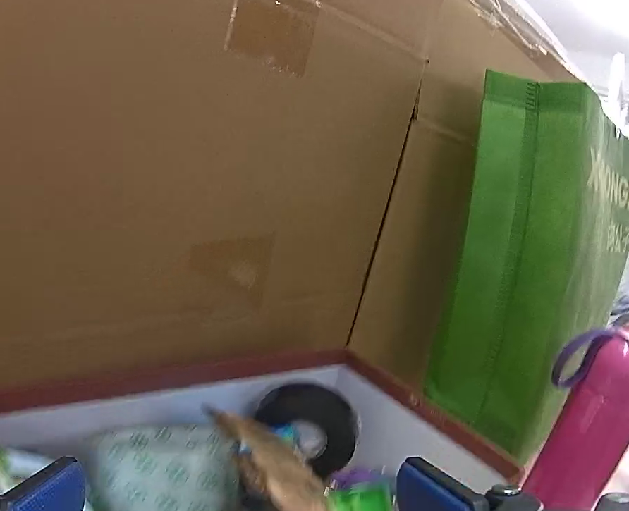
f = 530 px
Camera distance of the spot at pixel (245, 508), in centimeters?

25.7

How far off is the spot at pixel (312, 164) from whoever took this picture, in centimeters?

35.6

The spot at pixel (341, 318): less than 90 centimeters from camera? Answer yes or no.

yes

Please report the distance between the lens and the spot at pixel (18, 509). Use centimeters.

8.5

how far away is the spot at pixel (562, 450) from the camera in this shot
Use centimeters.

33.4

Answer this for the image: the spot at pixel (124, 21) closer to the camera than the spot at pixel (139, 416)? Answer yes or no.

yes

